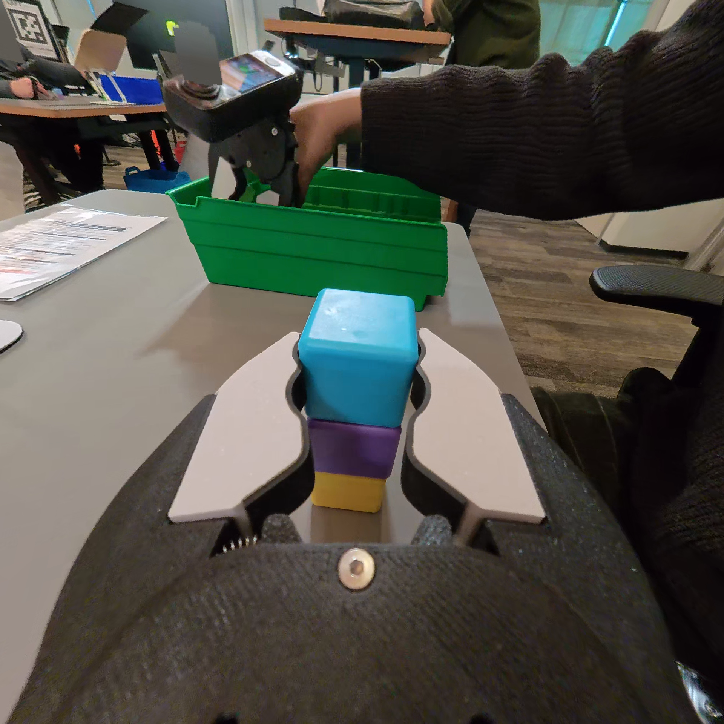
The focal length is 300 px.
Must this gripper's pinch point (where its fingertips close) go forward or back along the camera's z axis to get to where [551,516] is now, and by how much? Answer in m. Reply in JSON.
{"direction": "back", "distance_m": 0.083}

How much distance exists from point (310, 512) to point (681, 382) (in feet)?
1.74

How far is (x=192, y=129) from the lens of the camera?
0.721 ft

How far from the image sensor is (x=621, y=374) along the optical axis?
139.0 centimetres

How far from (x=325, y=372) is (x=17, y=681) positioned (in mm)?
182

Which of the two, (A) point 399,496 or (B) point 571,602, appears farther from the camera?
(A) point 399,496

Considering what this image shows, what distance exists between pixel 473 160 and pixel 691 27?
0.16 meters

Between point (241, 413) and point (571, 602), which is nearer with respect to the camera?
point (571, 602)

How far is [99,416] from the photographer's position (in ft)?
0.73

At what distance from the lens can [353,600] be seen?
46 millimetres

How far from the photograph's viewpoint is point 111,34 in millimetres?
1727

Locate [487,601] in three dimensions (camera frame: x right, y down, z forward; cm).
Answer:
(1.9, 3.6, 4.6)

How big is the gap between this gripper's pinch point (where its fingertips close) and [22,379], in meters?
0.29

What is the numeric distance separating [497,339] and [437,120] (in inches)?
8.62

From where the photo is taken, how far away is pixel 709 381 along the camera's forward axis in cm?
22.9

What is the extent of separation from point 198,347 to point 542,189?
36.7 cm

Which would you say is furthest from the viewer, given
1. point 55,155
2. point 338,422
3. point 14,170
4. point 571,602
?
point 55,155

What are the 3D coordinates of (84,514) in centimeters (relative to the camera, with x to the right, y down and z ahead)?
(-15.9, 8.7, 17.4)

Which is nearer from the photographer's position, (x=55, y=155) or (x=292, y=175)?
(x=292, y=175)

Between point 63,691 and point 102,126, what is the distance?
2689mm

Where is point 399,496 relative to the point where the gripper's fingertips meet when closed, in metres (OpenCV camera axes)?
(0.026, 0.095, 0.049)

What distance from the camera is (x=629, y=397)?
1.190ft

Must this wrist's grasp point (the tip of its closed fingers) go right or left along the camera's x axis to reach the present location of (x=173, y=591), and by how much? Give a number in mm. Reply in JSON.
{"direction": "left", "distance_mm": 28}

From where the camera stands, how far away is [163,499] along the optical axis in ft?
0.21

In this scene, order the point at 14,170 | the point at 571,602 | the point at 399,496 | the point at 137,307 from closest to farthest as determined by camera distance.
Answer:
1. the point at 571,602
2. the point at 399,496
3. the point at 137,307
4. the point at 14,170

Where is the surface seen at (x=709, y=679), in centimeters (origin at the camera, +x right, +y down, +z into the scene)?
(20.4, 18.7, 17.9)

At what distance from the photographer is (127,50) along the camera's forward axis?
4616mm
